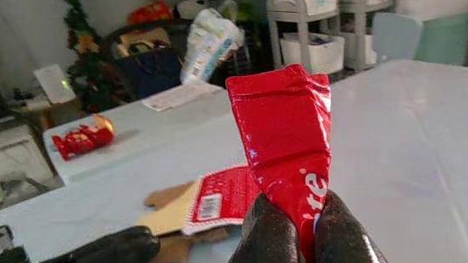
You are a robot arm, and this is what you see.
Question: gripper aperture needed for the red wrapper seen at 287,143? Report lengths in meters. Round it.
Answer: About 0.02 m across.

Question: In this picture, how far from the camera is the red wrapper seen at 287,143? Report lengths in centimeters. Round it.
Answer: About 10 cm from the camera.

